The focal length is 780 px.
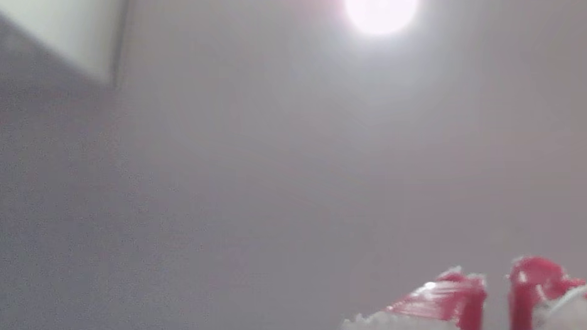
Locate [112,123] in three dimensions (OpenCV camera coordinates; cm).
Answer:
(-12.4, -2.6, 50.3)

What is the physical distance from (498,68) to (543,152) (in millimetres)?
58

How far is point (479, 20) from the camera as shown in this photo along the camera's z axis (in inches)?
18.24

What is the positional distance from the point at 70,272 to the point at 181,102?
0.141 meters

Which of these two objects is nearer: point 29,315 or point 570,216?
point 570,216

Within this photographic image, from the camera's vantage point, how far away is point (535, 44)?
455mm

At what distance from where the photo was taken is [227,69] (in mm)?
491

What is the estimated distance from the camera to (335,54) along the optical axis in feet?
1.569

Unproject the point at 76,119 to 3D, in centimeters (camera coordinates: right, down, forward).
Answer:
(-15.2, -2.9, 50.9)

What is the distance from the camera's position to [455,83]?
1.514 ft

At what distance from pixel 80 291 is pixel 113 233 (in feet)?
0.160

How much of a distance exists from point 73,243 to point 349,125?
204mm

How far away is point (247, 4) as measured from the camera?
0.493m

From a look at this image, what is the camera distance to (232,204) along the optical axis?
0.480 m

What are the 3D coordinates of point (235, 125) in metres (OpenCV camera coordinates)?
(-0.037, -0.024, 0.485)

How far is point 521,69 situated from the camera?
0.455 meters

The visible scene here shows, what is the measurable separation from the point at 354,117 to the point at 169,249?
0.145 m

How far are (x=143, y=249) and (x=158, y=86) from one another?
0.106 metres

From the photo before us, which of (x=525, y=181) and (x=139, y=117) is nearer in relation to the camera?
(x=525, y=181)

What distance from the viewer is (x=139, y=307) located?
19.10 inches
